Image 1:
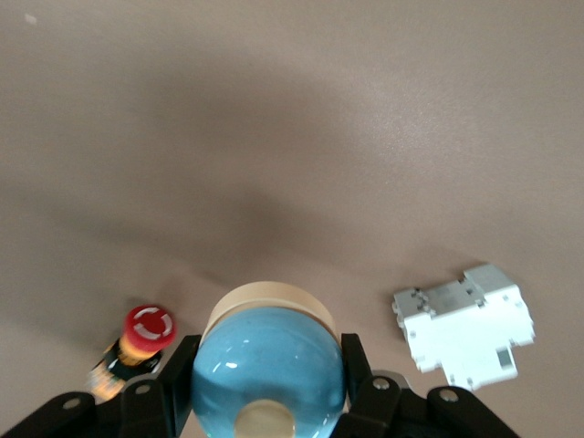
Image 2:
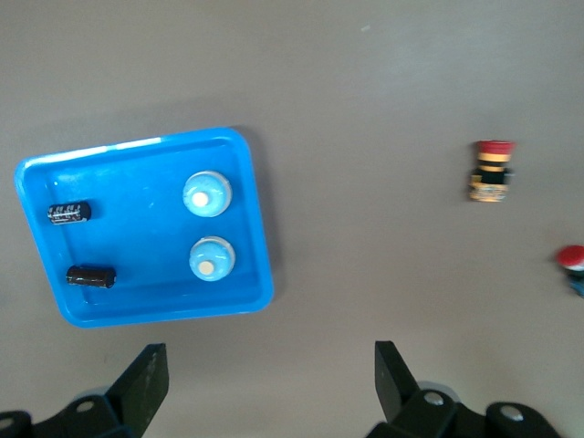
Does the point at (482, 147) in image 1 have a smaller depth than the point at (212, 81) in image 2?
Yes.
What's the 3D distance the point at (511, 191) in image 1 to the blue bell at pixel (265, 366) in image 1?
Approximately 19.7 cm.
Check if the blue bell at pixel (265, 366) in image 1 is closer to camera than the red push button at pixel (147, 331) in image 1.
Yes.
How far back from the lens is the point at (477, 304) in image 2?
Approximately 52.1 cm.
